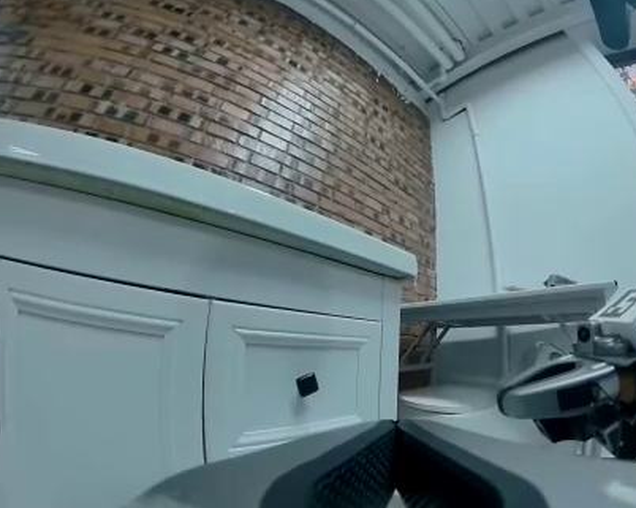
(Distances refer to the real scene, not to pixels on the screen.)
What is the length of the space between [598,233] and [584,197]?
20.3 centimetres

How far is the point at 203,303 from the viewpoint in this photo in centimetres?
29.8

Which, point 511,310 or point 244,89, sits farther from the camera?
point 244,89

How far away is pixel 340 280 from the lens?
0.406m

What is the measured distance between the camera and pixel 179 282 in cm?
29.3

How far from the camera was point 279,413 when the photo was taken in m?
0.299

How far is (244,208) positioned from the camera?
1.040 feet

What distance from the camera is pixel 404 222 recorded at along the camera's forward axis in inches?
48.97

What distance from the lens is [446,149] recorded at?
149.2cm

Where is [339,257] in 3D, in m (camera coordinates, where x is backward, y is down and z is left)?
(-0.399, 0.005, -0.035)

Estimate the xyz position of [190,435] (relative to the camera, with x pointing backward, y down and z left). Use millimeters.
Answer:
(-242, 212, 172)

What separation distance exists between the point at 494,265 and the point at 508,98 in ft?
3.920

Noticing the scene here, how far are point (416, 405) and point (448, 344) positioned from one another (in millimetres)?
551

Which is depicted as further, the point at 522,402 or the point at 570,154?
the point at 570,154

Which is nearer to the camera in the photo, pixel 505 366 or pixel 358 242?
pixel 358 242

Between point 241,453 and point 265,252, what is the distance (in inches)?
10.98

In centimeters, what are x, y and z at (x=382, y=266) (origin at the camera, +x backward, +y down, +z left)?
(-42.8, 2.2, -11.6)

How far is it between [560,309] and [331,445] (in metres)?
0.706

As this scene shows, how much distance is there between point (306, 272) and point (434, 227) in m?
1.281

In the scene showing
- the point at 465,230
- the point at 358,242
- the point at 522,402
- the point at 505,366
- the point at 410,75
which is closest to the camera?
the point at 522,402

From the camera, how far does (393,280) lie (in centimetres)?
46.3

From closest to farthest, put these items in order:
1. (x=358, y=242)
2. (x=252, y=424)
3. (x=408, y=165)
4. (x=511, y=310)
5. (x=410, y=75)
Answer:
(x=252, y=424) < (x=358, y=242) < (x=511, y=310) < (x=408, y=165) < (x=410, y=75)

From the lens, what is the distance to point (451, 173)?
4.600 feet
